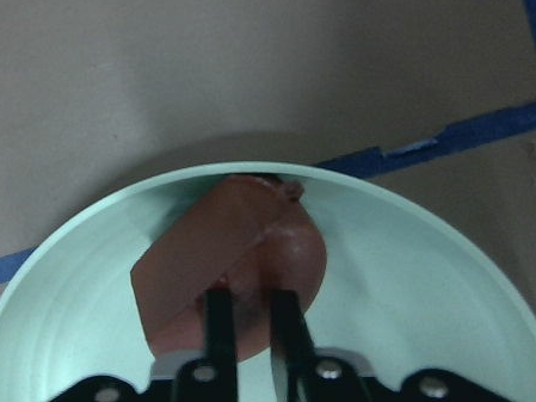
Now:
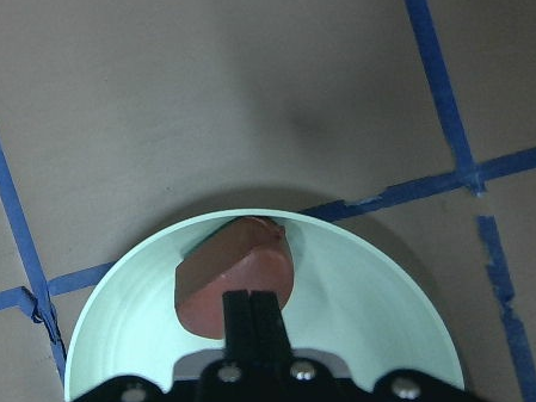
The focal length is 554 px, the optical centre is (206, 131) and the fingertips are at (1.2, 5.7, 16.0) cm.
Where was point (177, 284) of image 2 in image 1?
[138, 278]
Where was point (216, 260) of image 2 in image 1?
[201, 244]
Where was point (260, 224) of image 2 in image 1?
[262, 187]
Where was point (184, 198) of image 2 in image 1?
[140, 150]
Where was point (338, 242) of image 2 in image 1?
[381, 210]
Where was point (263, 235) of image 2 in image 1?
[269, 204]
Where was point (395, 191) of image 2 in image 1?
[458, 131]
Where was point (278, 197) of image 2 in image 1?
[282, 145]
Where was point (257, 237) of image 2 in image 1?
[260, 208]
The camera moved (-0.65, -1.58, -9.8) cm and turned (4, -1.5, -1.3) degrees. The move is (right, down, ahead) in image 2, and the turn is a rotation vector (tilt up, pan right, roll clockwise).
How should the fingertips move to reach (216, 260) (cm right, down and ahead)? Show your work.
Same point in image 1: (201, 244)
Lens distortion: small
With the camera's turn undone = (201, 244) rotated by (-4, 1.5, 1.3) degrees = (212, 285)
Parallax in y = 285 - 260 = 25 px
Pixels from centre = 285 - 131 = 154 px
Depth = (focal length × move down - pixels from centre × move ahead) / parallax = (554 × (-1.58) - 154 × (-9.8)) / 25 = (-875.32 - (-1509.2)) / 25 = 633.88 / 25 = 25.4 cm
Right of the camera = (x - centre x) × depth / focal length = (216 - 206) × 25.4 / 554 = 0.5 cm
Down from the camera = (y - centre y) × depth / focal length = (260 - 131) × 25.4 / 554 = 5.9 cm
From the fingertips = (right, down, depth) - fingertips = (0.5, 5.9, 25.4) - (1.2, 5.7, 16.0) = (-0.7, 0.2, 9.4) cm
If I closed now, would that point be between the fingertips? no
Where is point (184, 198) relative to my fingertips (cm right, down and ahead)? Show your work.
Same point in image 1: (140, 150)
Lens distortion: small
With the camera's turn undone = (140, 150) rotated by (-4, 1.5, 1.3) degrees = (154, 187)
Parallax in x = 154 - 184 = -30 px
Pixels from centre = 154 - 206 = -52 px
Depth = (focal length × move right - pixels from centre × move ahead) / parallax = (554 × (-0.65) - (-52) × (-9.8)) / (-30) = (-360.1 - 509.6) / (-30) = -869.7 / (-30) = 29.0 cm
Right of the camera = (x - centre x) × depth / focal length = (184 - 206) × 29.0 / 554 = -1.2 cm
Down from the camera = (y - centre y) × depth / focal length = (198 - 131) × 29.0 / 554 = 3.5 cm
From the fingertips = (right, down, depth) - fingertips = (-1.2, 3.5, 29.0) - (1.2, 5.7, 16.0) = (-2.4, -2.2, 13.0) cm
If I closed now, would that point be between the fingertips? no
